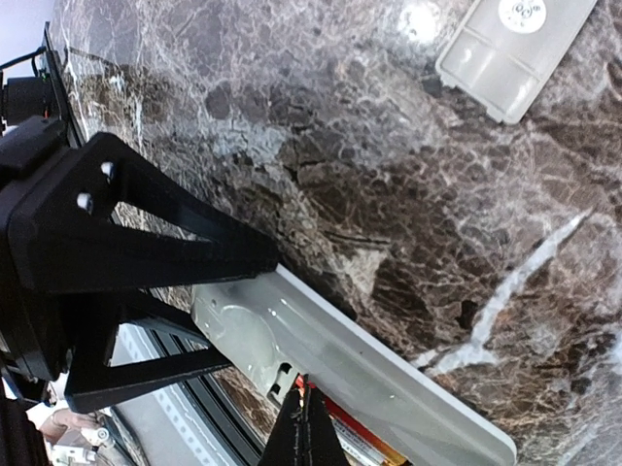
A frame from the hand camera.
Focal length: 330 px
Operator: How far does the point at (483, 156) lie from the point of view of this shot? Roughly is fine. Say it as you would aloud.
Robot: seven centimetres
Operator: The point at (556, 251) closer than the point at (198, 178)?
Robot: yes
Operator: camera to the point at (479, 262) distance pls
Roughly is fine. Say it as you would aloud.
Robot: seven centimetres
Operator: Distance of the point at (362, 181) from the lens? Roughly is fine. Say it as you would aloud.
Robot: nine centimetres
